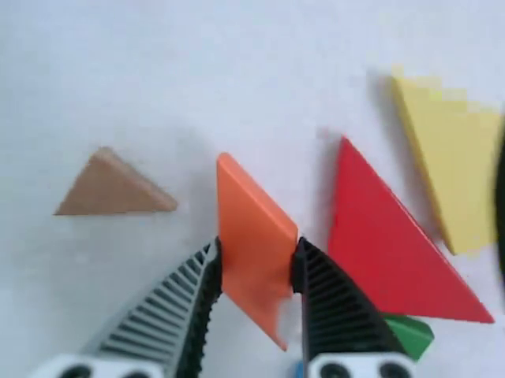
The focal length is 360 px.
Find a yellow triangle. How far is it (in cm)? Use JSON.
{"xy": [454, 165], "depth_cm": 12.2}
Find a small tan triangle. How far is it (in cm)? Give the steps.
Pixel: (110, 190)
Endpoints: (115, 153), (115, 214)
Apparent size = 214 - 153 = 61 px
Real size: about 2.4 cm
Distance = focal length * real size / apparent size = 360 * 2.4 / 61 = 14.2 cm
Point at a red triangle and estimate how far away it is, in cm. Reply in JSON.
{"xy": [387, 244], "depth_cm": 13.4}
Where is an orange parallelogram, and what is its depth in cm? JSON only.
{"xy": [253, 236], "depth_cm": 12.8}
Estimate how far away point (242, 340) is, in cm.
17.1
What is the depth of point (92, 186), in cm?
13.9
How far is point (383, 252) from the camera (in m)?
0.14
